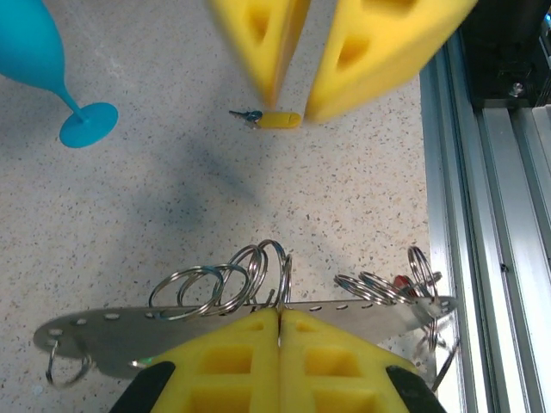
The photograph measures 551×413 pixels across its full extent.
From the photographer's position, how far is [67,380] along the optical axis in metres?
0.251

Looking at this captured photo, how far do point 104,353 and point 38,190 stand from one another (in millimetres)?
333

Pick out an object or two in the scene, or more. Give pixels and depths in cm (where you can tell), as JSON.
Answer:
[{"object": "bar", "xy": [112, 330], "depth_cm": 10.0}, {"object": "yellow key", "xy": [280, 120], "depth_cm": 35.1}, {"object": "red key", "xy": [399, 281]}]

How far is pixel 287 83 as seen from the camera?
38.5cm

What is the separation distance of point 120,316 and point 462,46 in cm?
42.0

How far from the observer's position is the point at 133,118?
1.317 ft

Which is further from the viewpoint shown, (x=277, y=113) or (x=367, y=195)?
(x=277, y=113)

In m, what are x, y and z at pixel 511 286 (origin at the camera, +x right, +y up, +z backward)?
(0.166, -0.057, -0.233)

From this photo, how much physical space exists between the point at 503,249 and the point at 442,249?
0.139ft

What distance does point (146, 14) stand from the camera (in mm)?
537

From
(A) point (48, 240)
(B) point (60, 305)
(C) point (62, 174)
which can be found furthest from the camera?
(C) point (62, 174)

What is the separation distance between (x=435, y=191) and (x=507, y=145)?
0.263ft

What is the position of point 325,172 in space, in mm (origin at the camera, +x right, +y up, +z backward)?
(47, 31, -310)

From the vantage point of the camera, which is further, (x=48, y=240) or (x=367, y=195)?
(x=48, y=240)

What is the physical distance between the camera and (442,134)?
1.033 ft

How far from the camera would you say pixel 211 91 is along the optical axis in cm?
40.3

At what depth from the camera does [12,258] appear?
0.321 metres

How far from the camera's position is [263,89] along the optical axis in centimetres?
7.0
